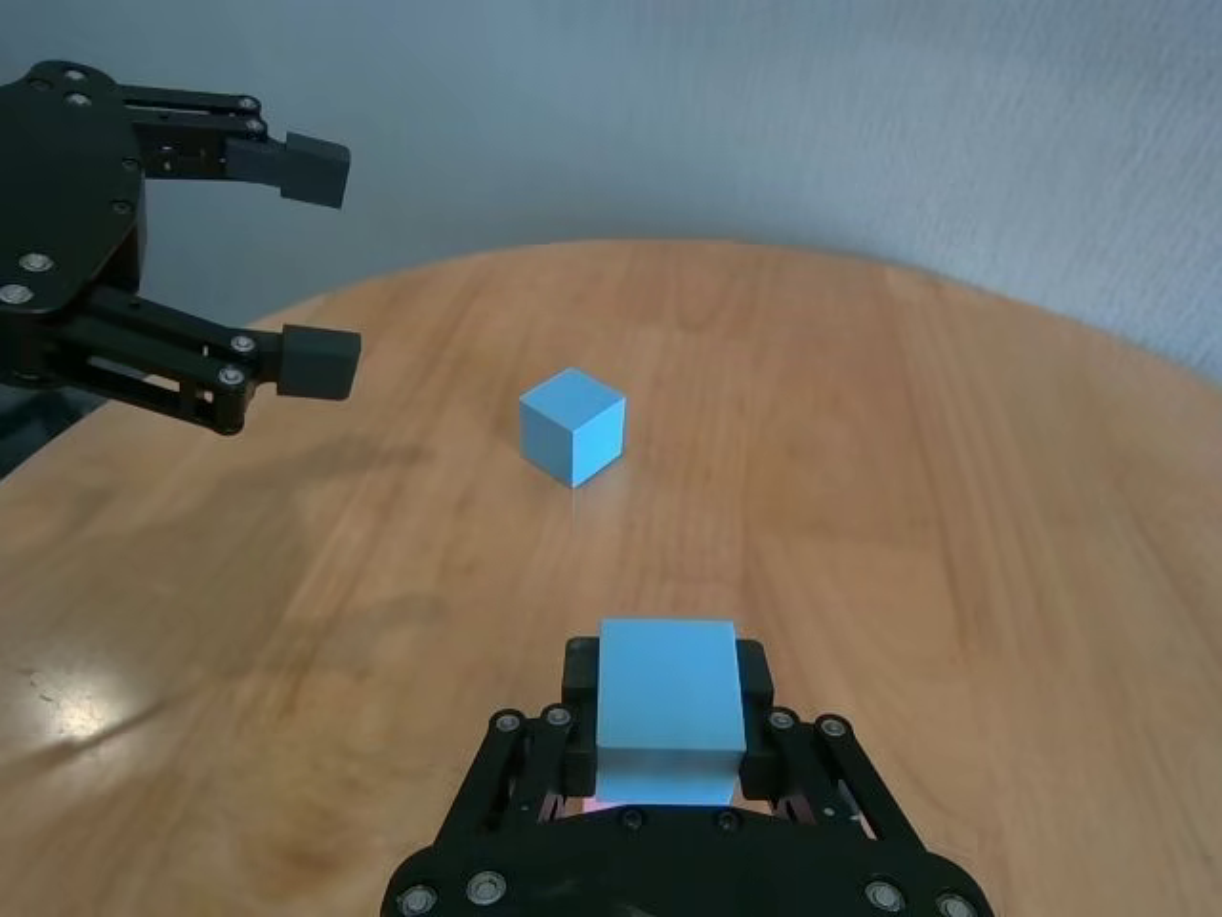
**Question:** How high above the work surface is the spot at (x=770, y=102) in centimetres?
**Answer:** 6.9 centimeters

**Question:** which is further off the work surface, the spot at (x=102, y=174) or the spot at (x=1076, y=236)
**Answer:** The spot at (x=102, y=174)

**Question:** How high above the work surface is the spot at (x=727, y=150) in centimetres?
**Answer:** 3.3 centimeters

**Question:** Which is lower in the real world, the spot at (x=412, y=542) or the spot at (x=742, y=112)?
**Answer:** The spot at (x=412, y=542)

